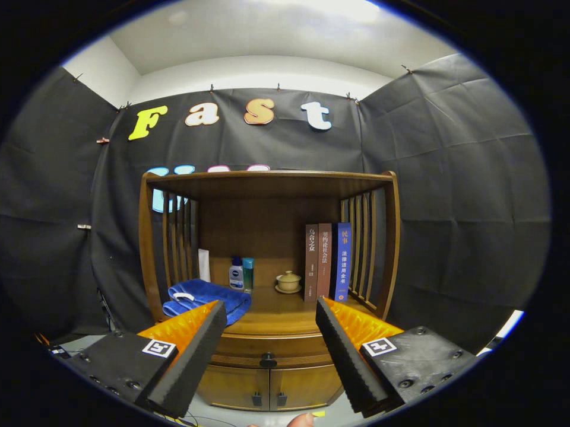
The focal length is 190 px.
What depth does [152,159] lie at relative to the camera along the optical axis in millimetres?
970

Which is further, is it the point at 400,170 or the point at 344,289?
the point at 400,170

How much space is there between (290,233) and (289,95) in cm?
118.3

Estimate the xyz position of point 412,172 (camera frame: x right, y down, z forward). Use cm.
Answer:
(68.0, -25.3, 84.9)

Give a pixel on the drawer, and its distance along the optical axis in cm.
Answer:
(268,345), 32.3 cm

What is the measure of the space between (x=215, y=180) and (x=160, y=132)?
3.500 feet

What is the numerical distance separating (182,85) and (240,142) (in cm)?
93.0

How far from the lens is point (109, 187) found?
87.7 centimetres

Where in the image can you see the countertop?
[279,308]

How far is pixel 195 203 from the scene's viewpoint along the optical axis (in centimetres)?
65.1

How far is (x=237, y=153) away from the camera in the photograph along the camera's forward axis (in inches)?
42.13

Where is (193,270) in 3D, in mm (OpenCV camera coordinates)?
(-310, 220, 582)

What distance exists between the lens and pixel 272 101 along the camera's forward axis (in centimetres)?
115.1

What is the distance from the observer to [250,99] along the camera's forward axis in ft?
3.699

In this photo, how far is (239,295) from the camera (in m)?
0.447

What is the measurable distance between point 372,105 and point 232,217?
134.3 centimetres

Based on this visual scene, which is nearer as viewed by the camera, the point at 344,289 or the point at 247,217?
the point at 344,289

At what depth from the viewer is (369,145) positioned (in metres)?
1.143

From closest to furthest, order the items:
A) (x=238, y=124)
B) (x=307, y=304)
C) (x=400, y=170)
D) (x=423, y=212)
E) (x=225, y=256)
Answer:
(x=307, y=304), (x=225, y=256), (x=423, y=212), (x=400, y=170), (x=238, y=124)
